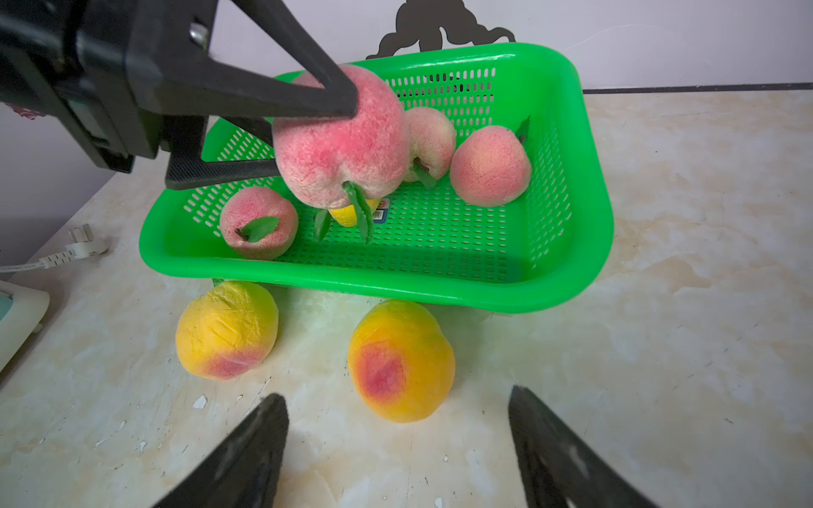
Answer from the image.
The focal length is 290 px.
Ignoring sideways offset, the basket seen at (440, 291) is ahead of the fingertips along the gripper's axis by 3.1 inches.
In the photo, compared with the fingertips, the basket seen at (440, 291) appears higher.
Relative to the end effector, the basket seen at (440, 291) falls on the right.
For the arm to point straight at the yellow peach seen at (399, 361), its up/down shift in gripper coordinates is 2.1 inches down.
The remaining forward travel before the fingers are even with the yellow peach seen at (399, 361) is 2.7 inches.
